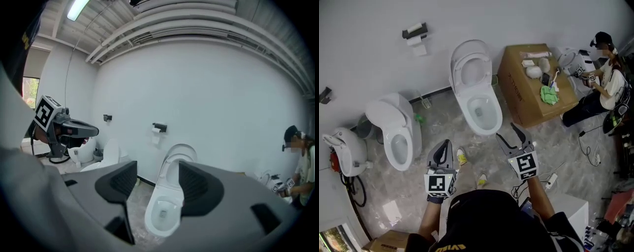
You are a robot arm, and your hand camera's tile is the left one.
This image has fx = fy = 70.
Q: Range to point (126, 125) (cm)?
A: 120.2 centimeters
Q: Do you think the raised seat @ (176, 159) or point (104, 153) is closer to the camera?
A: The raised seat @ (176, 159)
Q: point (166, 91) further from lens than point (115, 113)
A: Nope
